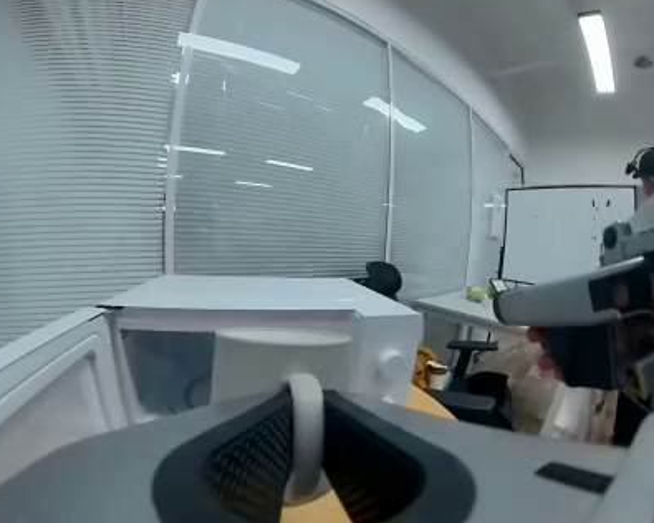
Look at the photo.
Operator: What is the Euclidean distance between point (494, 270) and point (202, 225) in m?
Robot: around 2.784 m
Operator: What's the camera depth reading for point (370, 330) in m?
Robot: around 0.324 m
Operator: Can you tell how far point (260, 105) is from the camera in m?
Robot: around 0.904 m
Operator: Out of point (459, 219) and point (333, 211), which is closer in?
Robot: point (333, 211)
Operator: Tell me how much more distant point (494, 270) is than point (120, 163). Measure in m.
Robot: around 1.819 m
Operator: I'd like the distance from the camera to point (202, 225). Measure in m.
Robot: around 0.824 m
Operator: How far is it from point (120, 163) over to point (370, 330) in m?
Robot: around 0.905 m
